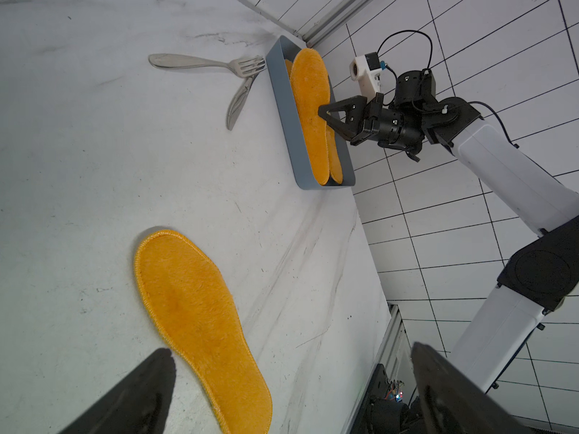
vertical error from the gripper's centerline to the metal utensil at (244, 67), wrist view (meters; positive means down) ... -0.114
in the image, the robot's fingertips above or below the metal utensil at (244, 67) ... below
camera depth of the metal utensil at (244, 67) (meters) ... 0.395
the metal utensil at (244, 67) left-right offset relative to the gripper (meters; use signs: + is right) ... -0.067
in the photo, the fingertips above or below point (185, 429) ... above
